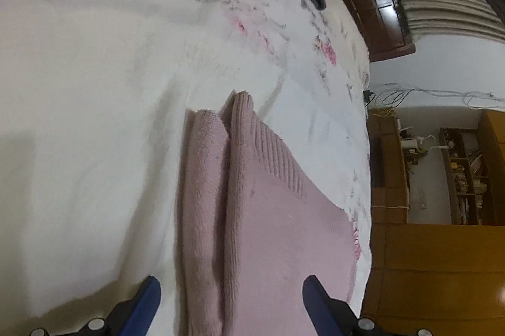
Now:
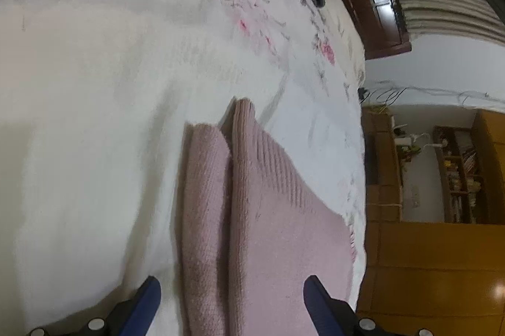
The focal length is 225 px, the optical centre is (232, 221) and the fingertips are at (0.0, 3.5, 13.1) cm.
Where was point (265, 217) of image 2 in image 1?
[260, 194]
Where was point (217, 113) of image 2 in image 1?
[217, 104]
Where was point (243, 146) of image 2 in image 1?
[240, 131]
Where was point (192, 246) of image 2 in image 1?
[191, 213]
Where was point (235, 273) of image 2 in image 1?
[231, 241]
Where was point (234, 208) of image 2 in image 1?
[230, 183]
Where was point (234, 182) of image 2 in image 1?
[231, 161]
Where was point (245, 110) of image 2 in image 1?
[243, 101]
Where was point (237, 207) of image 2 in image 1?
[233, 182]
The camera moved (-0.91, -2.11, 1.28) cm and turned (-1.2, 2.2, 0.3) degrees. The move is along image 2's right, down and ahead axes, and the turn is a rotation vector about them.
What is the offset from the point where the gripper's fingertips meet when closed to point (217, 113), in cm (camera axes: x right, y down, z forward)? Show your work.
Same point in image 1: (217, 104)
Lens distortion: too large to triangulate
Depth ≈ 14.4 cm
Right of the camera ≈ -1.1 cm
Down from the camera ≈ -7.6 cm
Offset = (right, down, depth) - fingertips = (-1.1, -7.6, 14.4) - (0.0, 3.5, 13.1) = (-1.1, -11.1, 1.3) cm
If I closed now, would that point be between the fingertips? no
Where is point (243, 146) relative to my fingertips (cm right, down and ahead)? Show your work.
Same point in image 1: (240, 131)
Lens distortion: too large to triangulate
Depth ≈ 14.9 cm
Right of the camera ≈ 0.7 cm
Down from the camera ≈ -5.2 cm
Offset = (right, down, depth) - fingertips = (0.7, -5.2, 14.9) - (0.0, 3.5, 13.1) = (0.7, -8.7, 1.8) cm
If I closed now, would that point be between the fingertips? no
